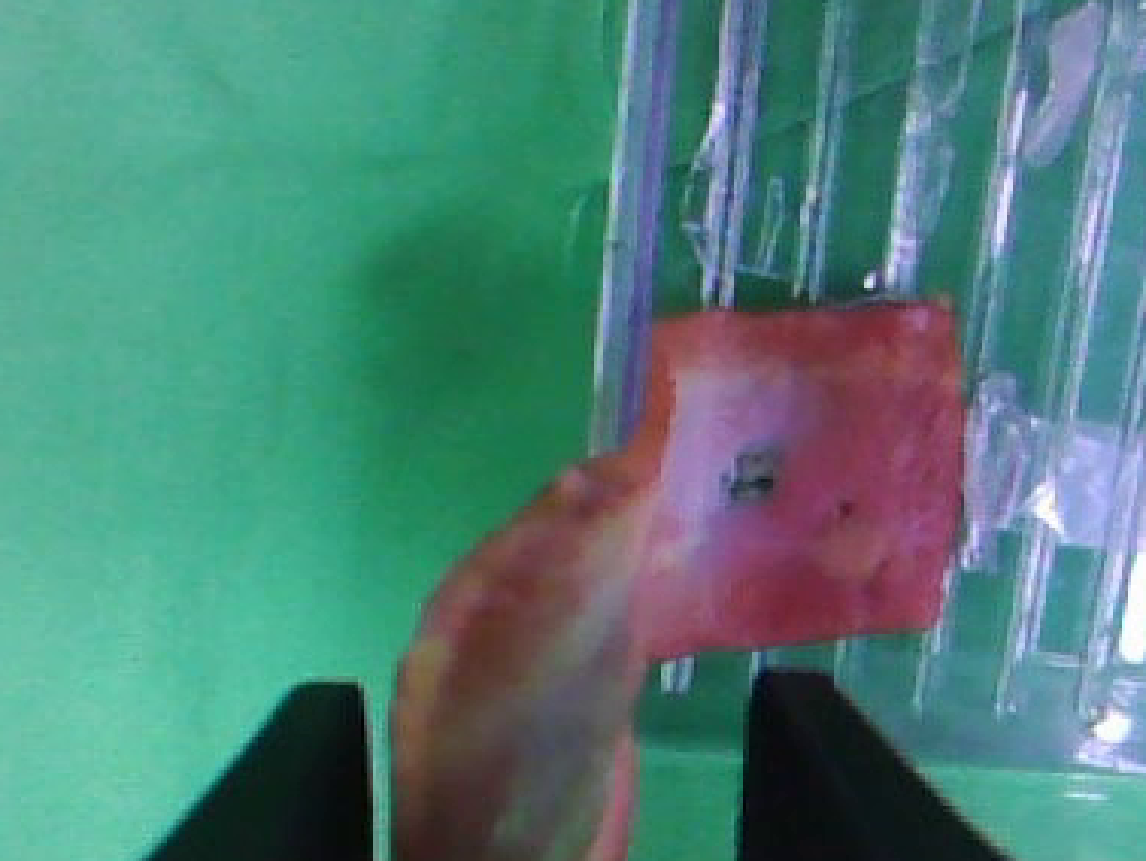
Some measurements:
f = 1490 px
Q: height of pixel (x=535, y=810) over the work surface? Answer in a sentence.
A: Relative to the work surface, the height of pixel (x=535, y=810) is 8.1cm.
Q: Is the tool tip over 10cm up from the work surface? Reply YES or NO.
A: NO.
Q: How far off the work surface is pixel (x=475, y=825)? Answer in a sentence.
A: Measured up from the work surface, pixel (x=475, y=825) is at 8.6cm.
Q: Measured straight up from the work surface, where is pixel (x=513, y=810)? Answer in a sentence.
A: Relative to the work surface, the height of pixel (x=513, y=810) is 8.3cm.
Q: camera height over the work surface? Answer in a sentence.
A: The lens's height over the work surface is 18.0cm.
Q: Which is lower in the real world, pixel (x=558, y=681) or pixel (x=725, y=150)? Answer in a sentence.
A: The one that's lower is pixel (x=725, y=150).
